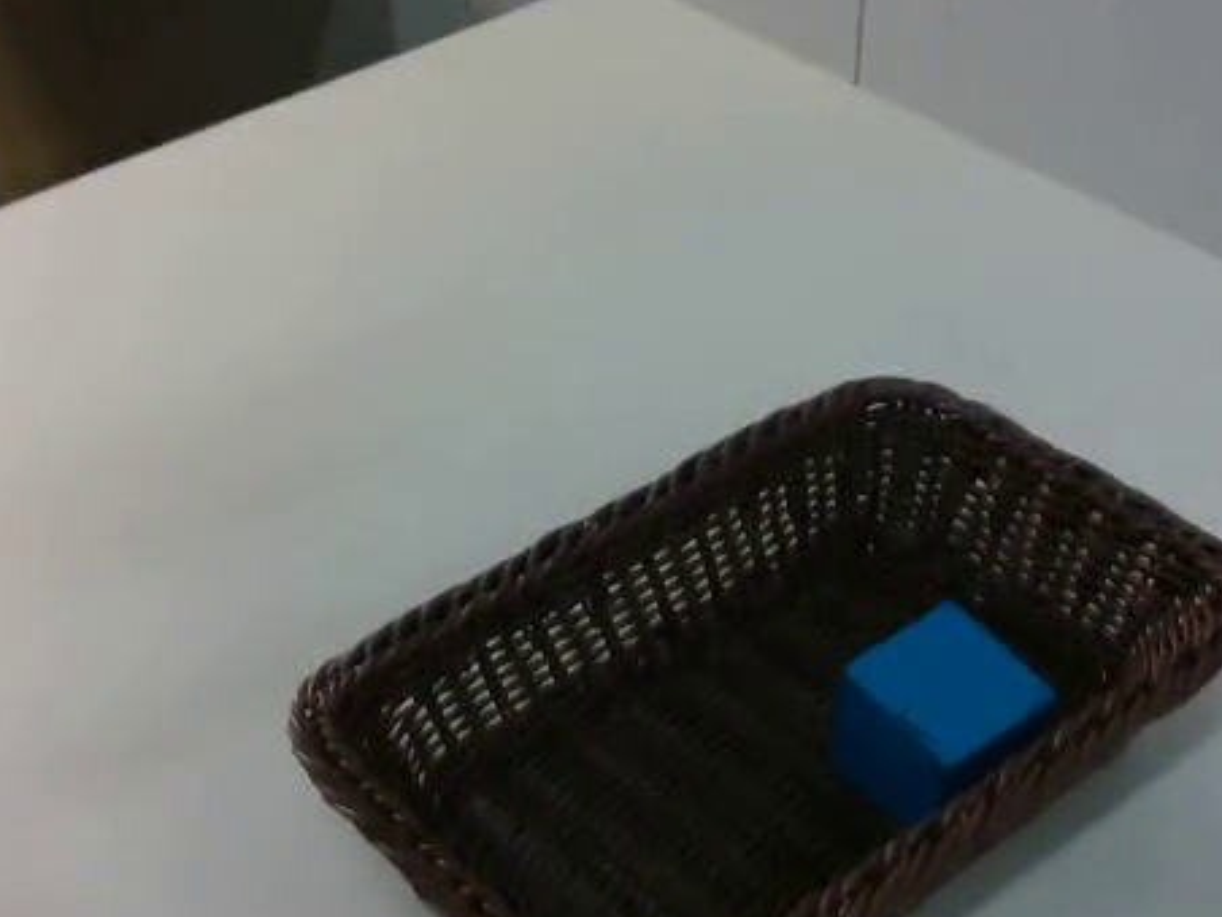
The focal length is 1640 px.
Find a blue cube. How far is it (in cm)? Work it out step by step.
Position in the image: (936, 704)
Edges: (846, 777), (1004, 645)
Apparent span = sqrt((1004 - 846)^2 + (777 - 645)^2) = 206 px
Actual span ≈ 6.9 cm
Depth = focal length * actual span / apparent span = 1640 * 6.9 / 206 = 54.9 cm
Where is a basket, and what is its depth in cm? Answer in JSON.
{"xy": [579, 745], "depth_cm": 59.3}
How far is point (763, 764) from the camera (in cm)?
58.5
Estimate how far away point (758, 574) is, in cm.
64.7
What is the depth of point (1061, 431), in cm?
74.7
